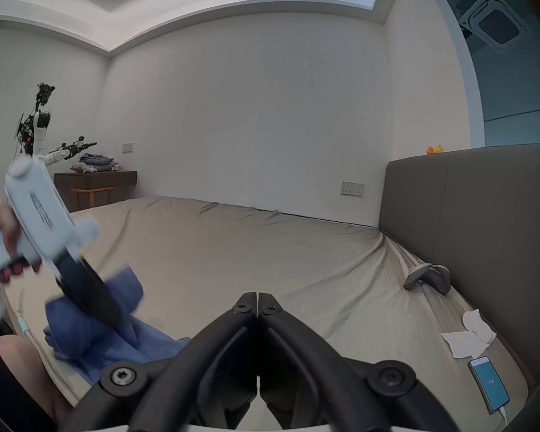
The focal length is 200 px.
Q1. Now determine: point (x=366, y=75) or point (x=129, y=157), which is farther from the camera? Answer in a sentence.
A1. As for point (x=366, y=75) and point (x=129, y=157), the farther away is point (x=129, y=157).

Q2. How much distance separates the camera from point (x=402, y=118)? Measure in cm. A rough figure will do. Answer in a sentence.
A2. The depth of point (x=402, y=118) is 105 centimeters.

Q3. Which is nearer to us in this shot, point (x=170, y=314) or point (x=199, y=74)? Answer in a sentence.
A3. Between point (x=170, y=314) and point (x=199, y=74), the one that comes first in depth is point (x=170, y=314).

